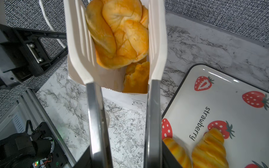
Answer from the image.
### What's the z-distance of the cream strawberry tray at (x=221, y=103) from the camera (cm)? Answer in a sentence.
The depth of the cream strawberry tray at (x=221, y=103) is 33.4 cm.

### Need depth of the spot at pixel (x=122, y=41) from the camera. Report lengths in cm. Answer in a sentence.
From the lens, the spot at pixel (x=122, y=41) is about 11.6 cm away.

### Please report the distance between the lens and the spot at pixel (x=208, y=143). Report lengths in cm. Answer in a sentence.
In camera coordinates, the spot at pixel (x=208, y=143) has a depth of 28.0 cm.

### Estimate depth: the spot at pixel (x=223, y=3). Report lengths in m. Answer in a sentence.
From where the picture was taken, the spot at pixel (x=223, y=3) is about 0.382 m away.

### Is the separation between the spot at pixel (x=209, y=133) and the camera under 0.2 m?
no

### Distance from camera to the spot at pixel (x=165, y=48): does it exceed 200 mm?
no

